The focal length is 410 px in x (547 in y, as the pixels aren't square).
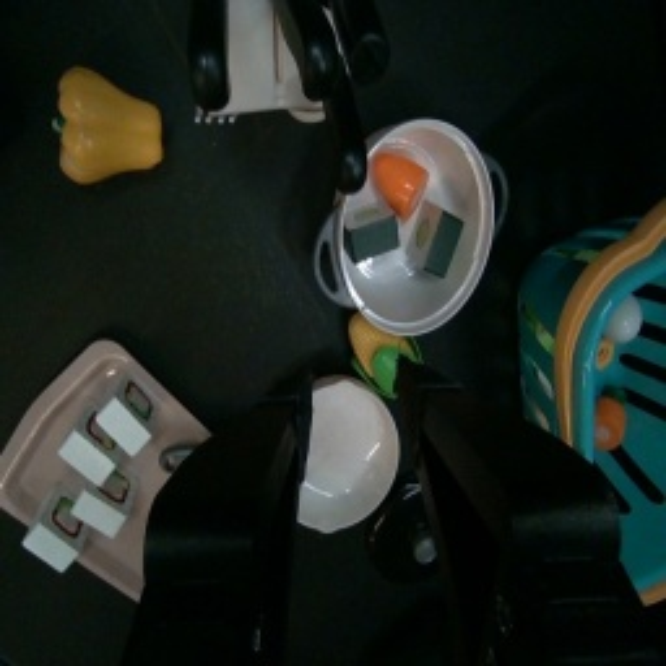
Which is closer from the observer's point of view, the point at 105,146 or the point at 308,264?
the point at 105,146

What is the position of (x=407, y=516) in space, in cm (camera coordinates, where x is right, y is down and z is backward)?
(7.4, 14.3, -42.0)

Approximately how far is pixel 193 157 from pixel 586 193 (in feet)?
1.125

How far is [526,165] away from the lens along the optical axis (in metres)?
0.353

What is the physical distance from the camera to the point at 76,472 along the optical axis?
34.6 cm

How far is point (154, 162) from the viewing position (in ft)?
0.869

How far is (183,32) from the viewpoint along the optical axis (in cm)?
26.8

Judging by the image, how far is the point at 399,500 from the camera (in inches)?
16.29

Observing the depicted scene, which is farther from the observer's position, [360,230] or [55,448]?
[55,448]

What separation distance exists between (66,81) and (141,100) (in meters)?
0.051

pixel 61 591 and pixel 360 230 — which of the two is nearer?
pixel 360 230

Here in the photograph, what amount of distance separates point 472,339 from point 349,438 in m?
0.138

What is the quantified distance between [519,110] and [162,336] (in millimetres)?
324

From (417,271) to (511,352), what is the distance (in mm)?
135

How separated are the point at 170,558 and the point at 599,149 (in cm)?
42.3

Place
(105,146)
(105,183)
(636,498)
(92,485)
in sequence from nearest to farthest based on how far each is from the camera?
(105,146), (105,183), (92,485), (636,498)

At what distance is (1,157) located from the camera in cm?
26.8

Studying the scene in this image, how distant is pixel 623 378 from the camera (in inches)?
16.23

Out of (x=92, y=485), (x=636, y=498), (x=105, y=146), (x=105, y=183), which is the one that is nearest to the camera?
(x=105, y=146)

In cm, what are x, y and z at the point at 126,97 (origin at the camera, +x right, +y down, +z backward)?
(-12.8, -10.7, -24.9)

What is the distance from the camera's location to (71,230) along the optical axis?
11.42 inches

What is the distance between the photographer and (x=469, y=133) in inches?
13.16

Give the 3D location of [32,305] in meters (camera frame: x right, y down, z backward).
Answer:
(-0.224, -0.014, -0.300)
